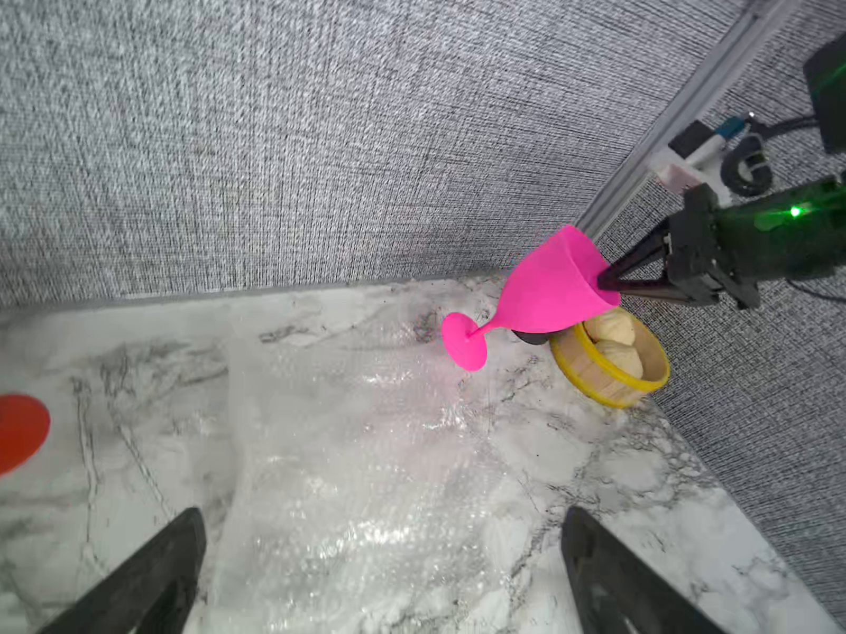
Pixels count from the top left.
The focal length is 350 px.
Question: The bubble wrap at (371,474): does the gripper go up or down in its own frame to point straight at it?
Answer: down

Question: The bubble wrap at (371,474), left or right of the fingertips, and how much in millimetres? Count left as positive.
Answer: 3

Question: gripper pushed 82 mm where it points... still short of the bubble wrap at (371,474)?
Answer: Yes

